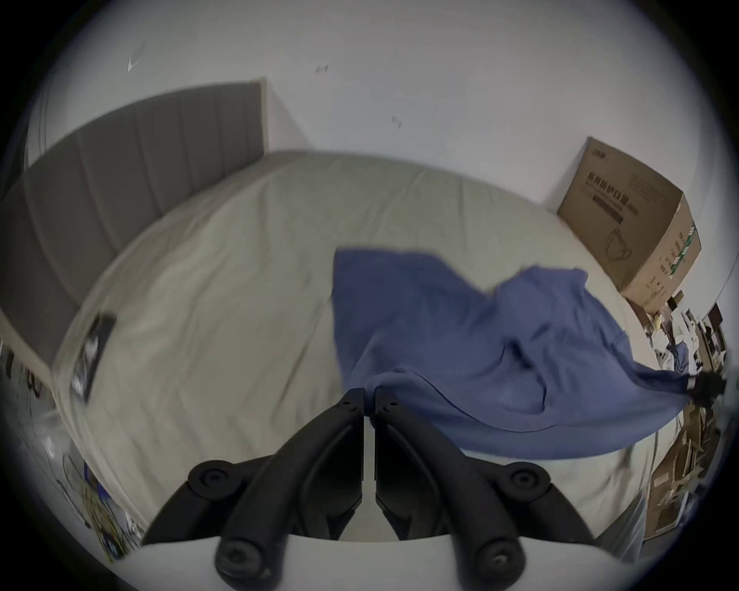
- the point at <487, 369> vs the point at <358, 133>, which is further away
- the point at <358, 133>
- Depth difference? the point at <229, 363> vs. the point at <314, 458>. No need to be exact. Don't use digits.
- five inches
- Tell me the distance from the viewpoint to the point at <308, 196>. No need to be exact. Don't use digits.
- eighteen inches
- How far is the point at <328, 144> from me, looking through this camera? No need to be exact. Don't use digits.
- thirty-two inches
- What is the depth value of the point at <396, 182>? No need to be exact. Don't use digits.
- twenty-three inches
